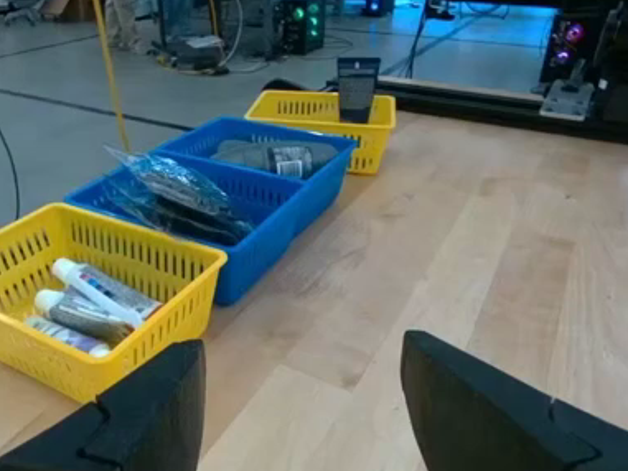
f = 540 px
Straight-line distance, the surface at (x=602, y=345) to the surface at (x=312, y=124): 32 cm.
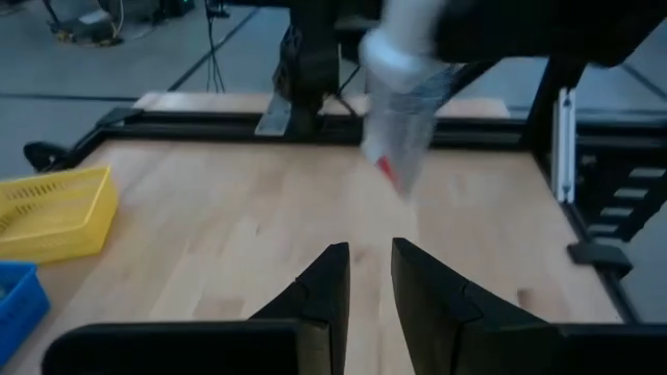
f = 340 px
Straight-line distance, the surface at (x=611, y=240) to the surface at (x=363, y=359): 55 cm.
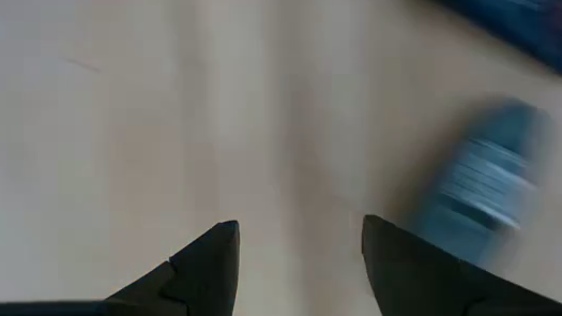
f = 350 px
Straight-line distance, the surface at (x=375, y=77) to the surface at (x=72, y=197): 18 cm.
